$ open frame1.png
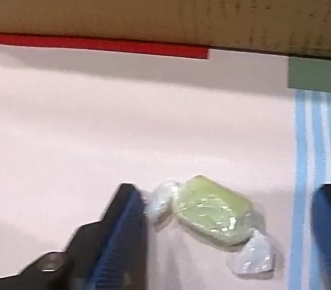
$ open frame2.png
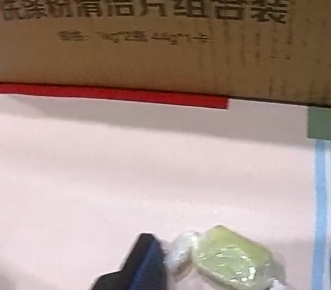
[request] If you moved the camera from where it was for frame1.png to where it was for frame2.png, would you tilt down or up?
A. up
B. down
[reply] A. up
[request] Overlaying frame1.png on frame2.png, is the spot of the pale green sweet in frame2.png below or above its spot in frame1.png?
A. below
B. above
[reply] A. below
